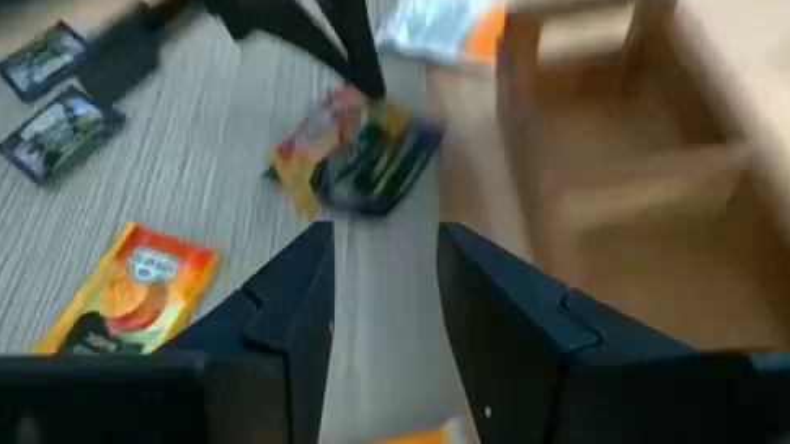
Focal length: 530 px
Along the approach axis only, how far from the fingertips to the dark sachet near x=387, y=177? 0.141 m
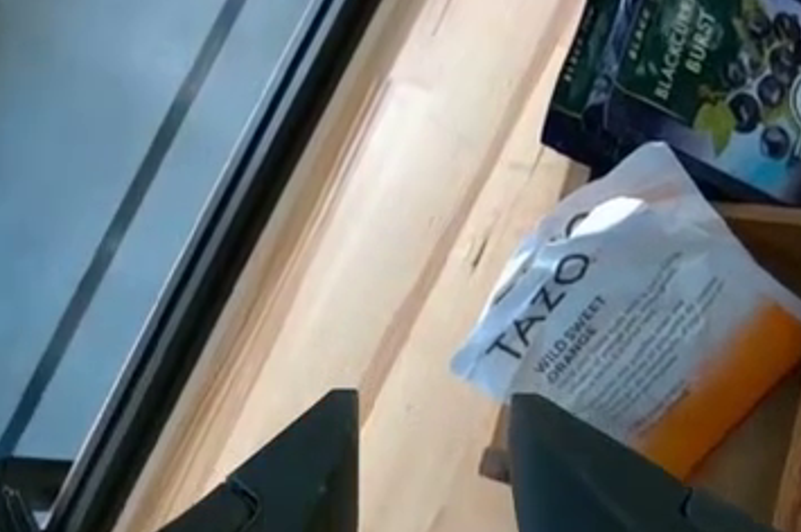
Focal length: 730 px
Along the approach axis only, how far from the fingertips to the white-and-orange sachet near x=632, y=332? 0.080 m
